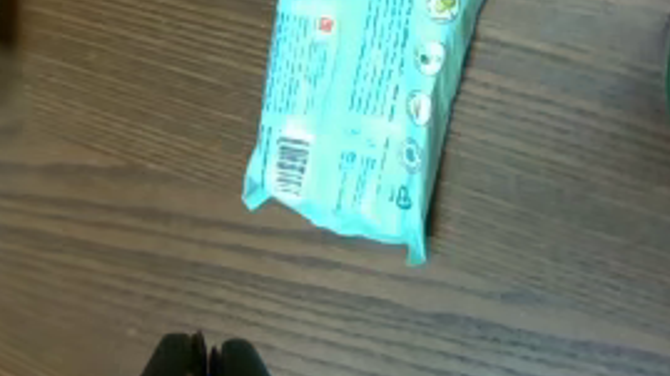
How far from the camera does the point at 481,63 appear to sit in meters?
0.308

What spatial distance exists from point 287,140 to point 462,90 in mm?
69

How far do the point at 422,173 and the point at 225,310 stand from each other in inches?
4.69

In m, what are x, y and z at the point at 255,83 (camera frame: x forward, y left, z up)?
(0.342, 0.034, 0.045)

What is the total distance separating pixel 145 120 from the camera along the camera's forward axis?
0.365 meters

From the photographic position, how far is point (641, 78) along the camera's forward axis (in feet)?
0.956

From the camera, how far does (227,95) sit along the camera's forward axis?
0.348m

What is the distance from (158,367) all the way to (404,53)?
0.225m

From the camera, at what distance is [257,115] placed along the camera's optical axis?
34.5cm

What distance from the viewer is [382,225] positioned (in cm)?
31.9

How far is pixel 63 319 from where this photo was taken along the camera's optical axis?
40.5 centimetres

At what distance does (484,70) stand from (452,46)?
22 mm

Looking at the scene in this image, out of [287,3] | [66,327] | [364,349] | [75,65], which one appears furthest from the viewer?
[66,327]

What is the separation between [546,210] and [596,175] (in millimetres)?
22

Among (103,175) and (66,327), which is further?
(66,327)

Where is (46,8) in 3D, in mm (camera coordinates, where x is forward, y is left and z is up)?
(373, 141, 87)

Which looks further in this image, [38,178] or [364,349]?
[38,178]

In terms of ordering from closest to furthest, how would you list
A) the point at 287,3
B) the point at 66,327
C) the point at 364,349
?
the point at 287,3 < the point at 364,349 < the point at 66,327

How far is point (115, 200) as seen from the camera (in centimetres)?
38.0

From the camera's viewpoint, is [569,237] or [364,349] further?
[364,349]

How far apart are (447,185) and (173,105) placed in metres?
0.125

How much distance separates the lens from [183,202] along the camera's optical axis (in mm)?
366

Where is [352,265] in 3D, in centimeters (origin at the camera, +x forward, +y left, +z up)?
(34.4, -0.6, -3.1)
